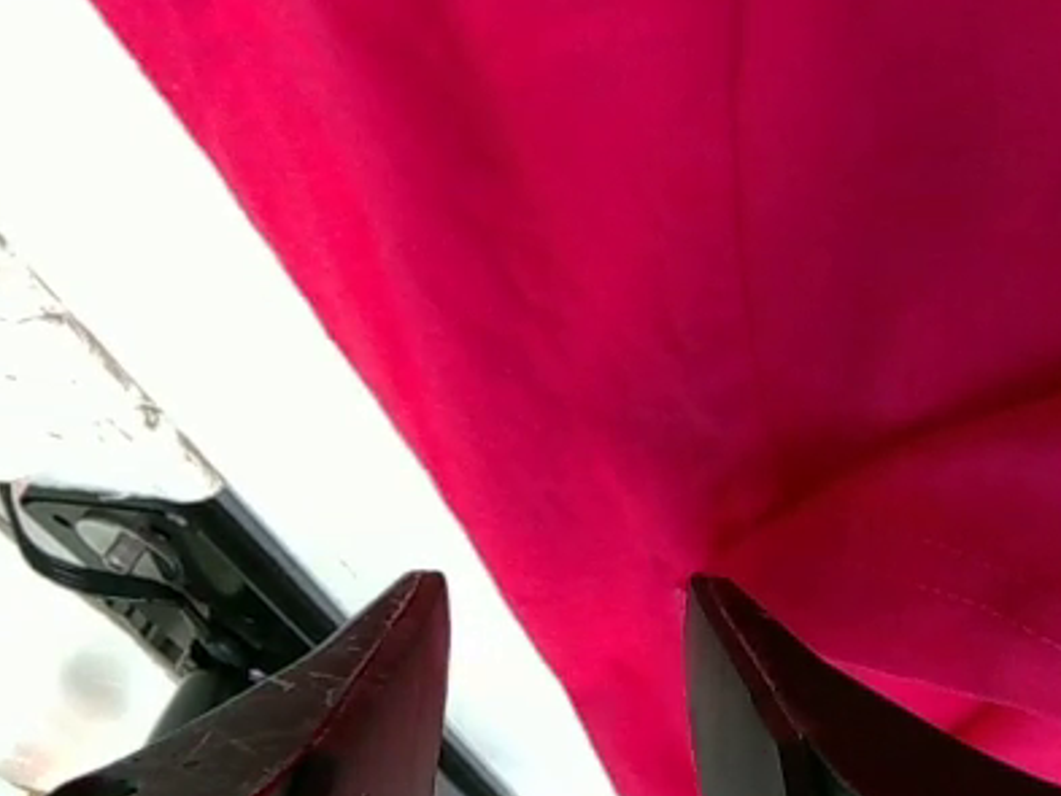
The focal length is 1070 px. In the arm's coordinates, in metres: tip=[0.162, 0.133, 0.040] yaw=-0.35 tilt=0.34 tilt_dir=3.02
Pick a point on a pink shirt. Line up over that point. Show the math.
Pink shirt: pixel (924, 125)
Where the gripper would land: (619, 449)
Offset right in the image ≈ 0.031 m
Offset up in the image ≈ 0.064 m
Image right, in the arm's axes = (cos(yaw), sin(yaw)) = (cos(-0.35), sin(-0.35)) = (0.939, -0.343)
Image up, in the arm's axes = (-sin(yaw), cos(yaw)) = (0.343, 0.939)
Move = offset right × image right + offset up × image up = 0.031 × (0.939, -0.343) + 0.064 × (0.343, 0.939) = (0.051, 0.049) m
Goal = tip + move = (0.162, 0.133) + (0.051, 0.049) = (0.213, 0.182) m
Distance to move = √(0.051² + 0.049²) = 0.071 m
Lined up before moving (within 0.02 m)? 0.071 ≥ 0.02, so no
